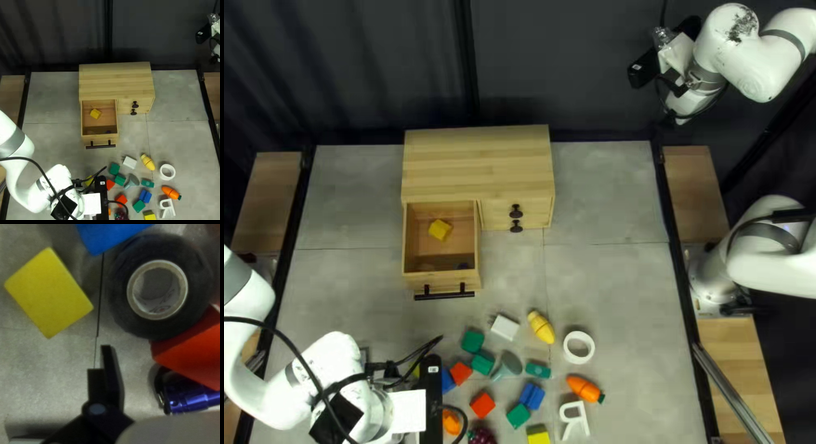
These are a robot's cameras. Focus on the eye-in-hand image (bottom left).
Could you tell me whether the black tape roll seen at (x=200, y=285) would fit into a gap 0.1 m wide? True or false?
True
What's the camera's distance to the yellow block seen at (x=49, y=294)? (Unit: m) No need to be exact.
0.15
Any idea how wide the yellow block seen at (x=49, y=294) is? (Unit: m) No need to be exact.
0.03
